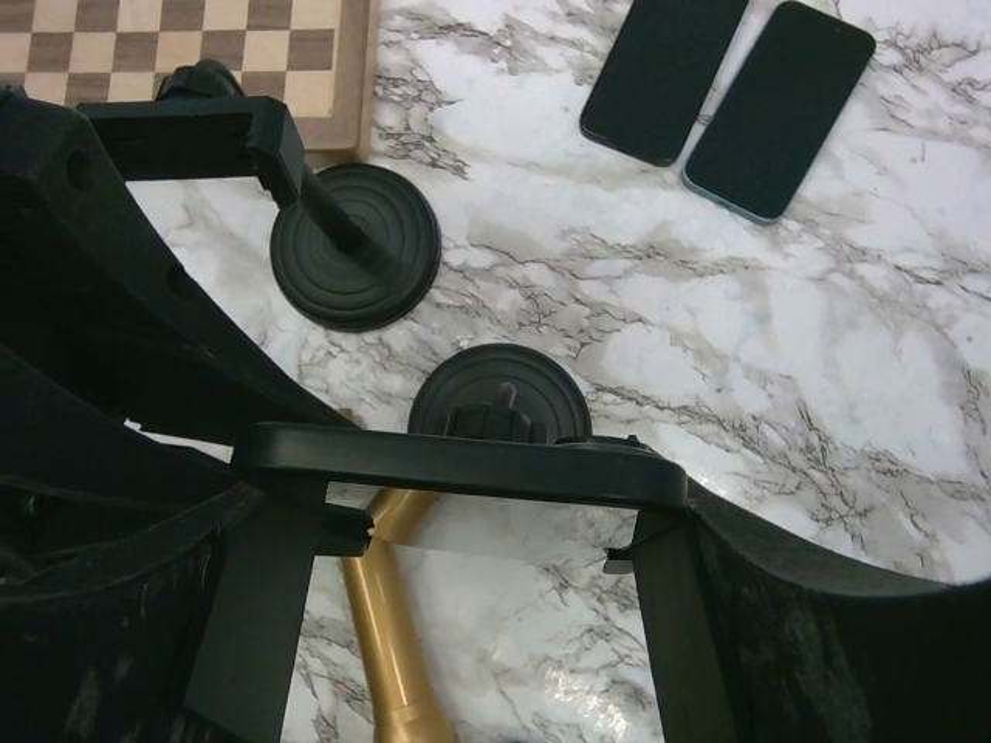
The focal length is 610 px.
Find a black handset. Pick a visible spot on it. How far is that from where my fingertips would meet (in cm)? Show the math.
Where the fingertips would meet: pixel (474, 455), depth ≈ 14.9 cm
Black handset: pixel (663, 70), depth ≈ 40.2 cm
Ahead = object depth - fingertip depth = 40.2 - 14.9 = 25.3 cm
Right of the fingertips ≈ 11.5 cm
Down from the fingertips ≈ -22.3 cm
Straight-line distance = sqrt(ahead^2 + right^2 + down^2) = sqrt(25.3^2 + 11.5^2 + (-22.3)^2) = 35.6 cm
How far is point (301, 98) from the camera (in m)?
0.40
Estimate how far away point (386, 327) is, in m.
0.40
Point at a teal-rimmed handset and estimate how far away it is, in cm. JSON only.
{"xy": [779, 109], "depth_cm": 39.3}
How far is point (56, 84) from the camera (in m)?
0.41
